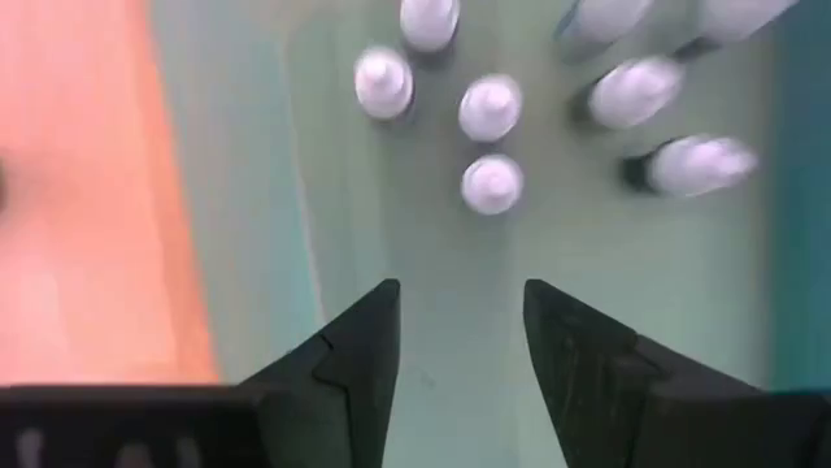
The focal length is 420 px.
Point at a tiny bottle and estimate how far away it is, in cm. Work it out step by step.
Pixel: (491, 181)
Edges: (461, 185), (522, 185)
Span in the image = 522 - 461 = 61 px
Physical span ≈ 1.9 cm
Distance = focal length × physical span / span in the image = 420 × 1.9 / 61 = 13.1 cm
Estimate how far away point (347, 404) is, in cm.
6.9
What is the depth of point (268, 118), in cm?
16.6
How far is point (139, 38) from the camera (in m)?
0.17
